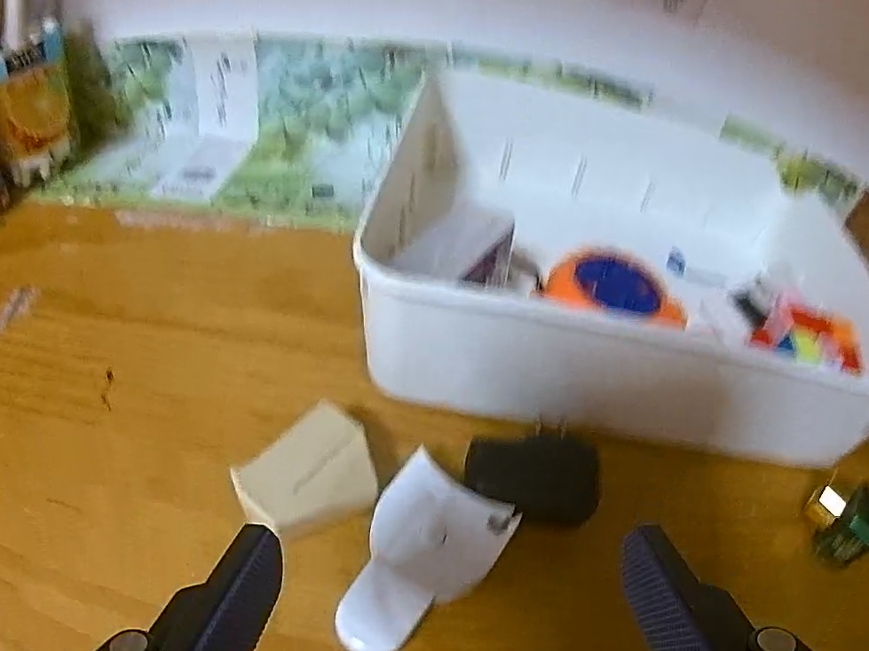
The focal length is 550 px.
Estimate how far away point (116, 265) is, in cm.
30.2
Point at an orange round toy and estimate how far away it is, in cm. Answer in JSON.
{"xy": [610, 280], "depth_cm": 29.3}
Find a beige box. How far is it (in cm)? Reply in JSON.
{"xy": [308, 471], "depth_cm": 21.2}
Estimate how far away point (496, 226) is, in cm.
26.9
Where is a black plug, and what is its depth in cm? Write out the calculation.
Pixel: (534, 480)
Opposite edges: (462, 473), (601, 481)
Span in pixels = √((601 - 462)² + (481 - 473)²) = 139 px
Actual span ≈ 6.1 cm
Distance from the camera = focal length · actual span / span in pixels = 550 · 6.1 / 139 = 24.1 cm
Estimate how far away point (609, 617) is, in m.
0.214
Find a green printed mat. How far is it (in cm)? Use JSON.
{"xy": [304, 152], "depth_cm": 40.2}
